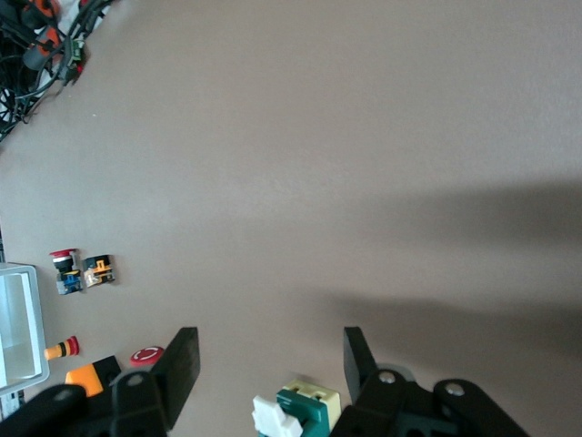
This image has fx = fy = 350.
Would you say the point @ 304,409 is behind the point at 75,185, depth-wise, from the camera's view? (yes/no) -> No.
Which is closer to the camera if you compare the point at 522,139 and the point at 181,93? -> point at 522,139
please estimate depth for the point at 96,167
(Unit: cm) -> 51.7
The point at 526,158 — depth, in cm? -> 16.6
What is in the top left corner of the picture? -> A tangle of dark cables
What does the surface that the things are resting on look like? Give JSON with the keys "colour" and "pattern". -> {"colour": "greyish beige", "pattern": "plain"}
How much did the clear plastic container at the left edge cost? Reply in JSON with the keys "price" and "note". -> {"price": null, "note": "The photo doesn't show what the container cost, so I can't tell."}
